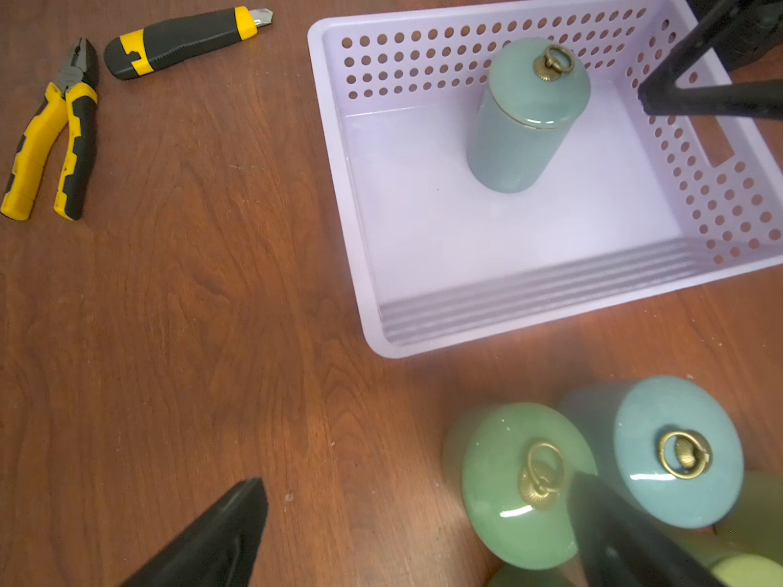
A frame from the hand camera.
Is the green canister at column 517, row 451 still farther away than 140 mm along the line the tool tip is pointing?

No.

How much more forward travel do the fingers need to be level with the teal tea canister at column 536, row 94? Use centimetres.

Around 22.1 cm forward.

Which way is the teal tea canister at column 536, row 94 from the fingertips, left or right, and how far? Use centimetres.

Approximately 8.7 cm right.

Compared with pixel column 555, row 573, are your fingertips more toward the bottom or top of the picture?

The fingertips are nearer the top of the picture than pixel column 555, row 573.

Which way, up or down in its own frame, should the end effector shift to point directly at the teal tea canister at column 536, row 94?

You'd move up.

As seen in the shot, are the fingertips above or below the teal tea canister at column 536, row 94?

In the shot, the fingertips are below the teal tea canister at column 536, row 94.

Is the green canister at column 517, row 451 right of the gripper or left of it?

It's right for the green canister at column 517, row 451.

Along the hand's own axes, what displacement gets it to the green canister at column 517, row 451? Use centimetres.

The gripper should go 5.2 cm right, 6.1 cm down and 6.3 cm forward.

